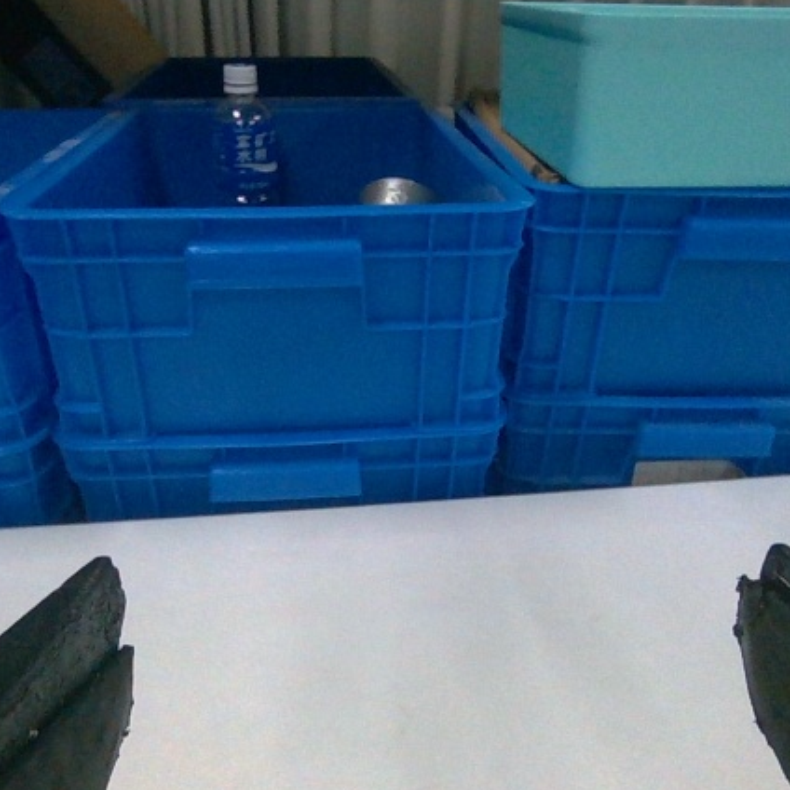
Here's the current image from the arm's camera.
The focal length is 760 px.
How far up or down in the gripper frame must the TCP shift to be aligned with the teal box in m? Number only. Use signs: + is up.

0.008

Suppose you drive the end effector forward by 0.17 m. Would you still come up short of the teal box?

yes

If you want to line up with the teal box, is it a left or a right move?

right

